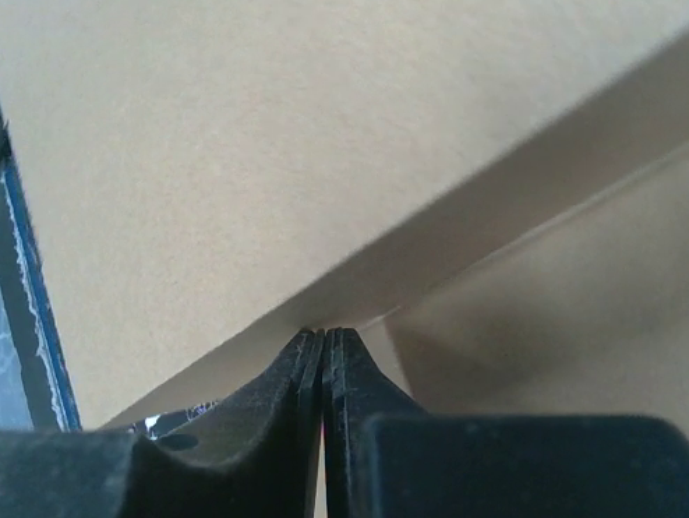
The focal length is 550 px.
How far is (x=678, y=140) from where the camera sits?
117 millimetres

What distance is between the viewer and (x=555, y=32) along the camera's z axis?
91 millimetres

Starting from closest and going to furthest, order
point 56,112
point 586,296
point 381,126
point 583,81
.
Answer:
point 583,81 < point 381,126 < point 586,296 < point 56,112

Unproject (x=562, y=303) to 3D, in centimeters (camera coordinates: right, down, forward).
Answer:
(5.4, 1.1, 13.5)

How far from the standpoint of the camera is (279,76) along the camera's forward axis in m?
0.13

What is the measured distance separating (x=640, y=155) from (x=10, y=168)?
38.1 cm

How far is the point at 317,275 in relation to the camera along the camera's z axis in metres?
0.12

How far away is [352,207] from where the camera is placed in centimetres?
11.5

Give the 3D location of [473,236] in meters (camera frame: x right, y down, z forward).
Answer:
(0.031, -0.005, 0.130)

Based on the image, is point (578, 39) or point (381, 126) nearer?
point (578, 39)

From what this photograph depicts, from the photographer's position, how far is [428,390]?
16.0cm

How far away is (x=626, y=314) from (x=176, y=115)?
12.3cm

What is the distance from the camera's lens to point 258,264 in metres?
0.13

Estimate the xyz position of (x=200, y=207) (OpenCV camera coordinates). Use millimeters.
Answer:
(-37, -13, 141)

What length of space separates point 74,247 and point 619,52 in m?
0.16

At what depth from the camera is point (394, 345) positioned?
166 millimetres

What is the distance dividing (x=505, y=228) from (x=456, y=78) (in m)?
0.04

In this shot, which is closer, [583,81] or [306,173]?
[583,81]

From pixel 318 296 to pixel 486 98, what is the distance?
0.06 meters

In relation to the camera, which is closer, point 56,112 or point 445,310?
point 445,310

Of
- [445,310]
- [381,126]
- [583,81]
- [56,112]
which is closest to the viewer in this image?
[583,81]

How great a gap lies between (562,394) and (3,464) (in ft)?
0.42

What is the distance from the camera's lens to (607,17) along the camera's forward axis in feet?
0.28
